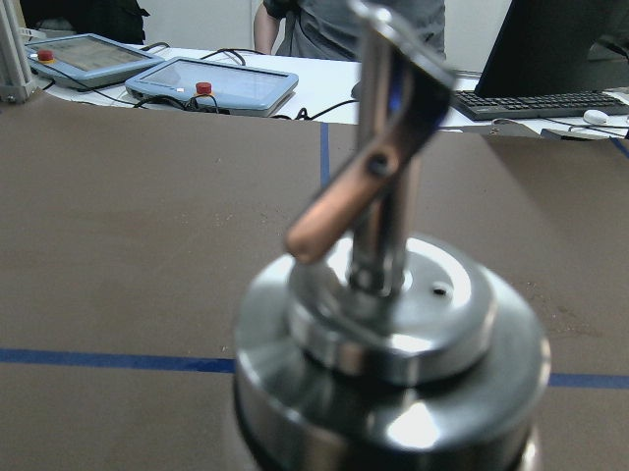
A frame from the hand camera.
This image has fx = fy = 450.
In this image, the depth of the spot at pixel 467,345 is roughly 0.137 m.
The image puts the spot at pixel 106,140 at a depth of 0.512 m.
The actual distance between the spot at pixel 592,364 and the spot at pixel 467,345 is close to 0.226 m.
